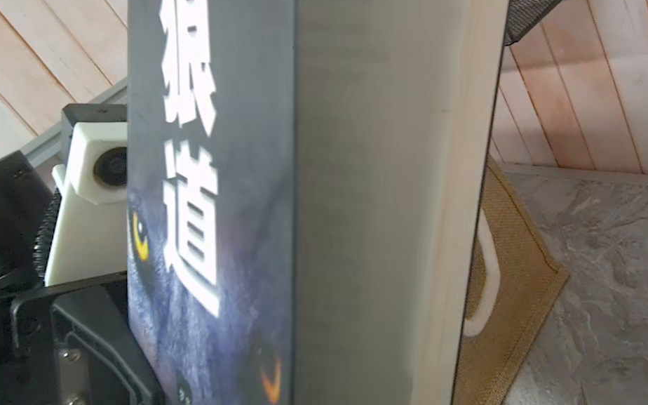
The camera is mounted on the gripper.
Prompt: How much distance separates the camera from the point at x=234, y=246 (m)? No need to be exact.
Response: 0.11 metres

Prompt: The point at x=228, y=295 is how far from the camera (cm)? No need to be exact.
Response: 12 centimetres

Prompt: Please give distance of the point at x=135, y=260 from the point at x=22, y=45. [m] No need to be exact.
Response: 0.65 metres

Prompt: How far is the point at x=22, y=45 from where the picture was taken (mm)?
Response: 705 millimetres

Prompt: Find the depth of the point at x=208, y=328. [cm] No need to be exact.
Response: 13 centimetres

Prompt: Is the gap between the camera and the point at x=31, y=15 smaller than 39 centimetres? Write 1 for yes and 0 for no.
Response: 0

